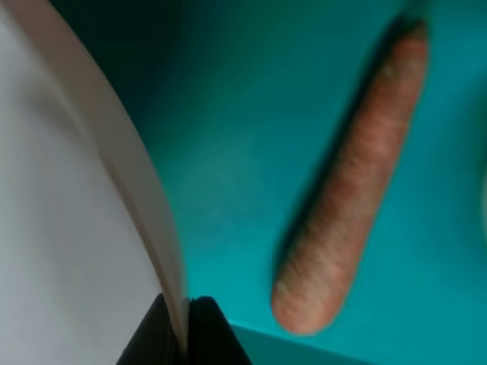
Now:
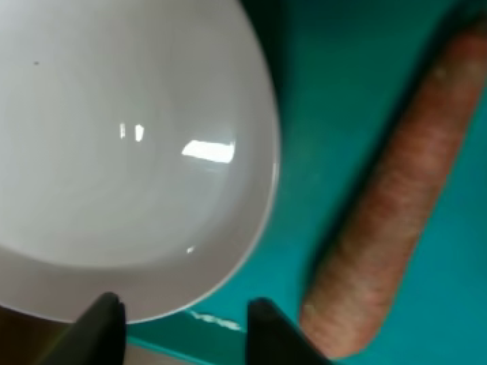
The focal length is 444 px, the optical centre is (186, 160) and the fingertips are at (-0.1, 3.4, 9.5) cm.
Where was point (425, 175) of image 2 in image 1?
[378, 158]
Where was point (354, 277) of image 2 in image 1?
[321, 254]
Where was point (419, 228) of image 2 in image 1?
[375, 206]
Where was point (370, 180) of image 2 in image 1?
[333, 166]
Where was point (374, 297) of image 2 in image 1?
[339, 273]
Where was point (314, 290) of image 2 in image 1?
[286, 270]
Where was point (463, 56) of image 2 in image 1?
[406, 56]
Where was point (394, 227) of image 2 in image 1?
[354, 206]
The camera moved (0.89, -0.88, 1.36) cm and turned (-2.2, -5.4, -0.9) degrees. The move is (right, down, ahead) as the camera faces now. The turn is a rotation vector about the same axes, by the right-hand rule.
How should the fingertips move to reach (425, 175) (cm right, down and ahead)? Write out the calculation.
Match in image 1: (378, 158)
Lens distortion: small
Corrected for the turn = (378, 158) rotated by (2.2, 5.4, 0.9) degrees = (430, 144)
Shift in y = 144 - 175 = -31 px
Pixels from centre = 144 - 160 = -16 px
Depth = (focal length · move down - pixels from centre · move ahead) / shift = (444 · (-0.88) - (-16) · 1.36) / (-31) = (-390.72 - (-21.76)) / (-31) = -368.96 / (-31) = 11.9 cm
Right of the camera = (x - centre x) · depth / focal length = (425 - 186) · 11.9 / 444 = 6.4 cm
Down from the camera = (y - centre y) · depth / focal length = (175 - 160) · 11.9 / 444 = 0.4 cm
From the fingertips = (right, down, depth) - fingertips = (6.4, 0.4, 11.9) - (-0.1, 3.4, 9.5) = (6.5, -3.0, 2.4) cm
Between the fingers? no
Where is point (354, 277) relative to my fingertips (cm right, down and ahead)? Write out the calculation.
Match in image 1: (321, 254)
Lens distortion: small
Corrected for the turn = (321, 254) rotated by (2.2, 5.4, 0.9) degrees = (366, 242)
Shift in y = 242 - 277 = -35 px
Pixels from centre = 242 - 160 = 82 px
Depth = (focal length · move down - pixels from centre · move ahead) / shift = (444 · (-0.88) - 82 · 1.36) / (-35) = (-390.72 - 111.52) / (-35) = -502.24 / (-35) = 14.3 cm
Right of the camera = (x - centre x) · depth / focal length = (354 - 186) · 14.3 / 444 = 5.4 cm
Down from the camera = (y - centre y) · depth / focal length = (277 - 160) · 14.3 / 444 = 3.8 cm
From the fingertips = (right, down, depth) - fingertips = (5.4, 3.8, 14.3) - (-0.1, 3.4, 9.5) = (5.5, 0.4, 4.8) cm
Between the fingers? no
